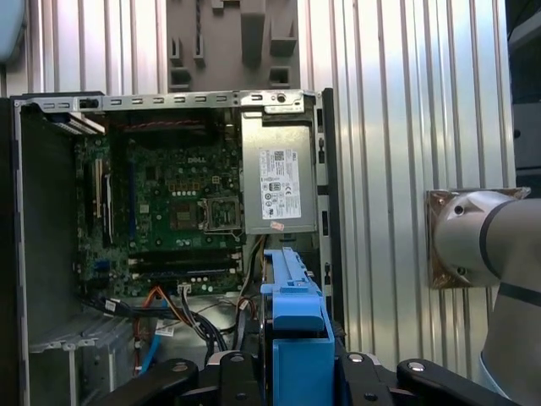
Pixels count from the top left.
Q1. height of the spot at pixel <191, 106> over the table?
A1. 6.8in

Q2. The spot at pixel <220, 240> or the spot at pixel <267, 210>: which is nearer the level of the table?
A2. the spot at pixel <220, 240>

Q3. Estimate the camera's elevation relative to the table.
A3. 20.9in

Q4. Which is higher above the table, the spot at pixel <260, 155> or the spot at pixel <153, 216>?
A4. the spot at pixel <260, 155>

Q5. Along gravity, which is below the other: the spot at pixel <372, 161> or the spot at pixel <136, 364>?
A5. the spot at pixel <372, 161>

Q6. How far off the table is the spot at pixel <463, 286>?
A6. 0.6in

